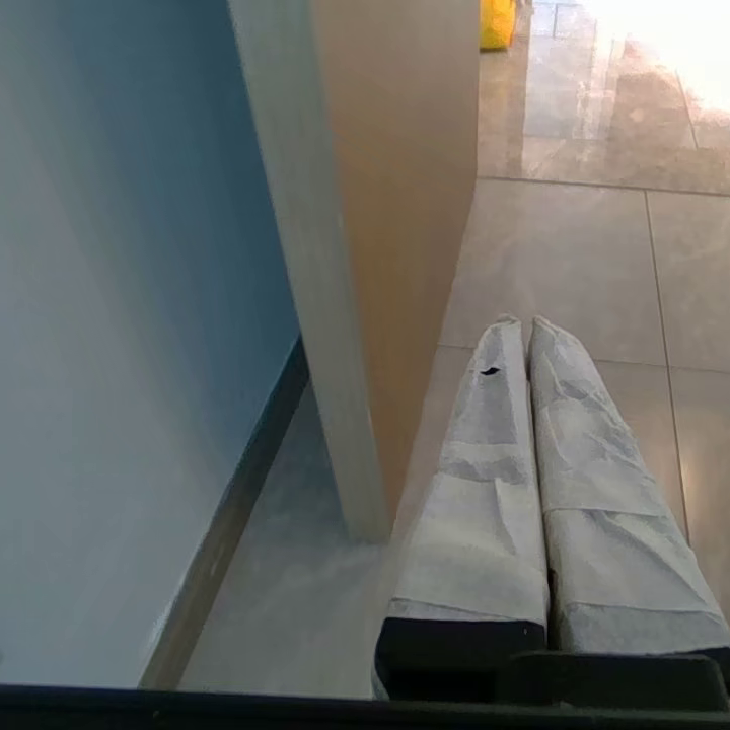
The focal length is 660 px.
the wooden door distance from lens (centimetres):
55.9
